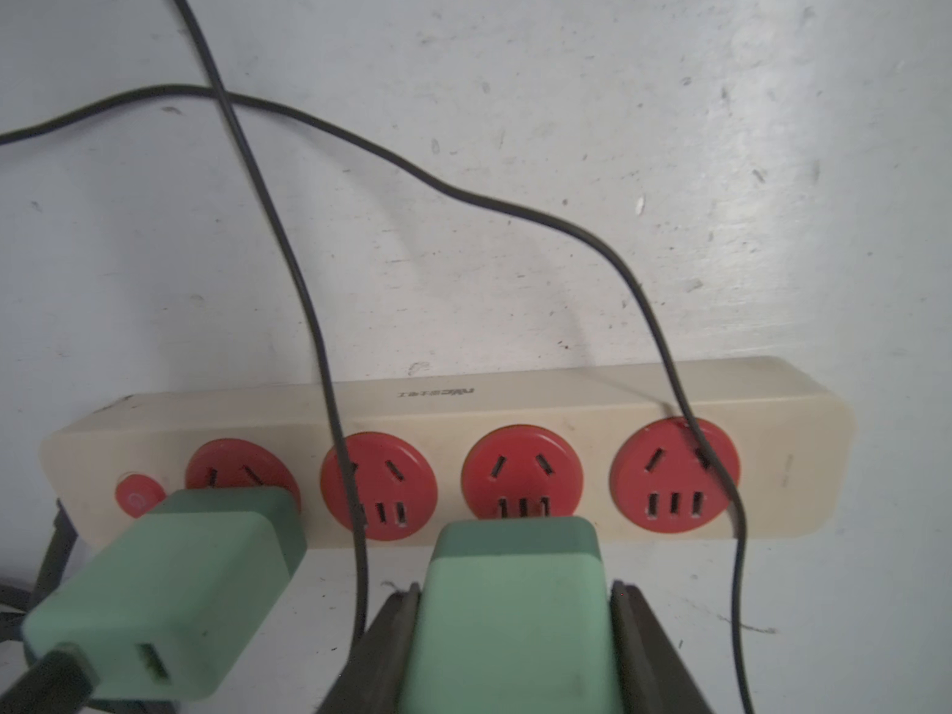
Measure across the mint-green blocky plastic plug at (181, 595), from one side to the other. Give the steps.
Physical span: about 4.2 cm
Edges: (126, 531), (236, 659)
Apparent span = sqrt((236 - 126)^2 + (659 - 531)^2) = 169 px
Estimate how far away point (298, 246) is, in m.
0.13
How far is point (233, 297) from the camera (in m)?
0.14
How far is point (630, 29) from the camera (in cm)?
10.9
